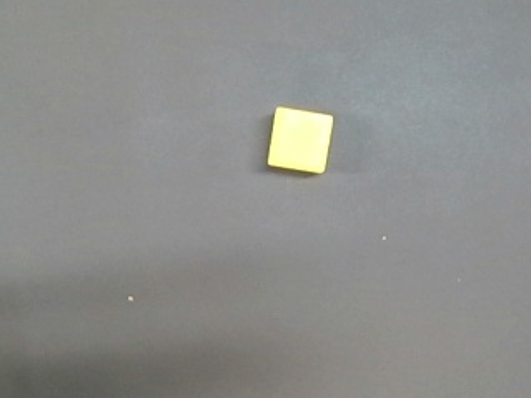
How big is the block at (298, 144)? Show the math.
Physical size ≈ 5.1 cm
Edges: (295, 171), (304, 110)
Apparent size = sqrt((304 - 295)^2 + (171 - 110)^2) = 62 px
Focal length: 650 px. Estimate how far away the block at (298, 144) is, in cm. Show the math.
Distance from the camera = focal length * physical size / apparent size = 650 * 5.1 / 62 = 53.5 cm
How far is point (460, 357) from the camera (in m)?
0.619
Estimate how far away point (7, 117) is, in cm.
58.9
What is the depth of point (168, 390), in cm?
62.6
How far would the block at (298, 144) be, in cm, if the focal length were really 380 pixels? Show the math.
Distance from the camera = focal length * physical size / apparent size = 380 * 5.1 / 62 = 31.3 cm
